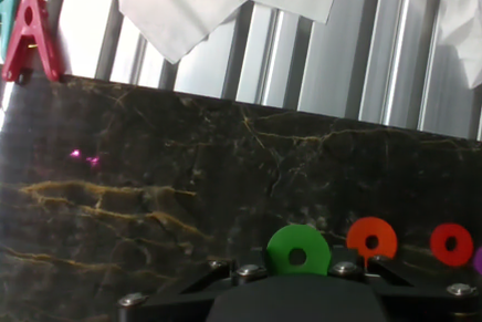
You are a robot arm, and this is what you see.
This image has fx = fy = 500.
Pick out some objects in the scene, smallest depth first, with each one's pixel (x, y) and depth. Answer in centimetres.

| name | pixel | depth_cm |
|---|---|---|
| red ring | [462, 253] | 30.5 |
| orange ring | [365, 227] | 30.5 |

